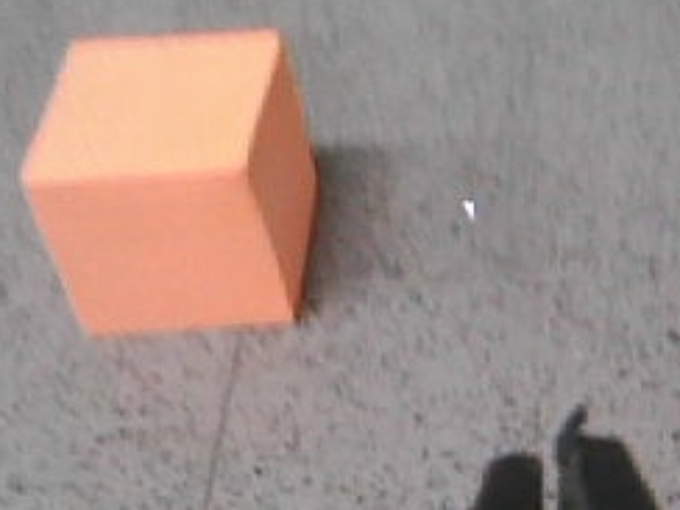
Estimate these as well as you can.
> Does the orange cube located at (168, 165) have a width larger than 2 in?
yes
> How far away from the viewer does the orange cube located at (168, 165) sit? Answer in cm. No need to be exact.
36 cm
